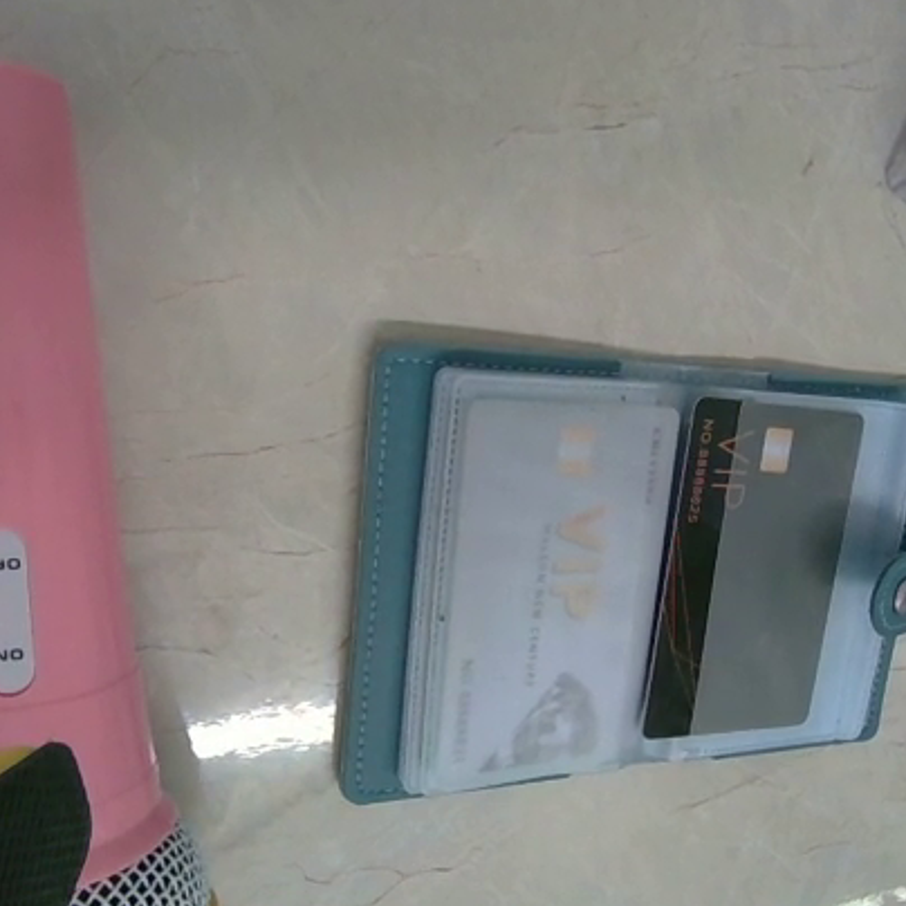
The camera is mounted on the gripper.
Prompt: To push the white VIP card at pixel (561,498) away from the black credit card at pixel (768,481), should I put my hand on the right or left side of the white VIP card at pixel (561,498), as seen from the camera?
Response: right

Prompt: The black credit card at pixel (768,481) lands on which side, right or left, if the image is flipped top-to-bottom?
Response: right

